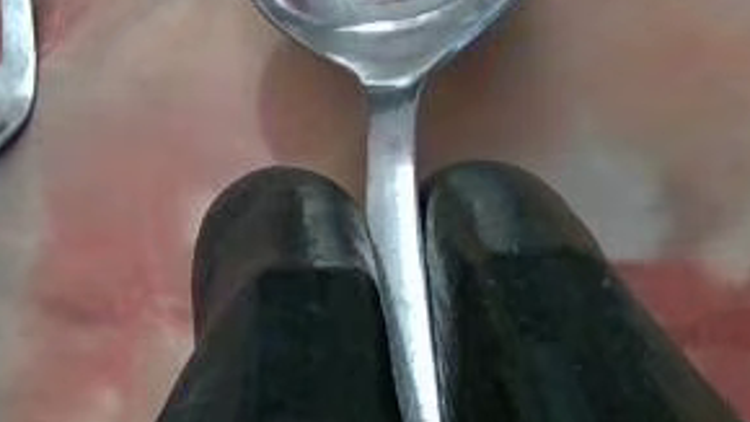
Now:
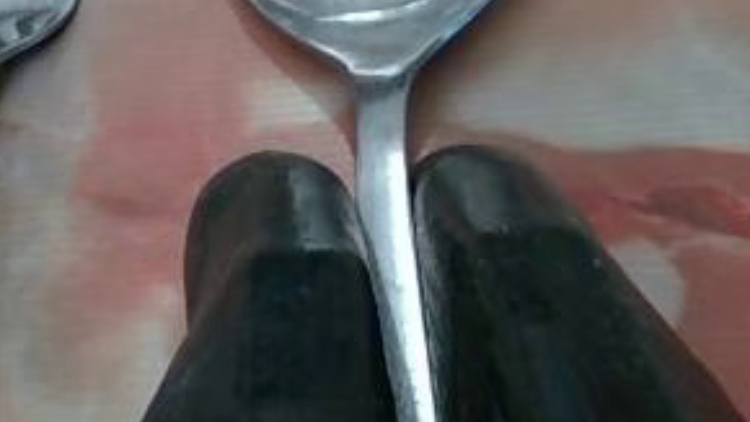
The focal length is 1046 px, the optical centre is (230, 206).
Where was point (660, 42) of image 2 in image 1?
[562, 153]
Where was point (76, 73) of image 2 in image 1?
[30, 180]
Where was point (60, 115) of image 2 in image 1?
[15, 221]
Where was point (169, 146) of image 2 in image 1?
[114, 252]
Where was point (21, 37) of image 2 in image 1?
out of view
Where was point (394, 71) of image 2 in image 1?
moved
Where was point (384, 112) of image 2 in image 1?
moved
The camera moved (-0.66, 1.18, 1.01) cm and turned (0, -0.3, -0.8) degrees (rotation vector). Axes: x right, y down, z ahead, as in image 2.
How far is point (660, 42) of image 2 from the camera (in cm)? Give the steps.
Match in image 1: (562, 153)
Lens distortion: small
Without the rotation = (562, 153) rotated by (0, 0.3, 0.8) degrees = (569, 158)
Shift in y = 158 − 42 = 116 px
Pixels from centre = 158 − 206 = -48 px
Depth = (focal length × move down − pixels from centre × move ahead) / shift = (1046 × 1.18 − (-48) × 1.01) / 116 = (1234.28 − (-48.48)) / 116 = 1282.76 / 116 = 11.1 cm
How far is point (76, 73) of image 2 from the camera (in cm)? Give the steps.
Match in image 1: (30, 180)
Lens distortion: small
Without the rotation = (30, 180) rotated by (0, 0.3, 0.8) degrees = (36, 177)
Shift in y = 177 − 73 = 104 px
Pixels from centre = 177 − 206 = -29 px
Depth = (focal length × move down − pixels from centre × move ahead) / shift = (1046 × 1.18 − (-29) × 1.01) / 104 = (1234.28 − (-29.29)) / 104 = 1263.57 / 104 = 12.1 cm
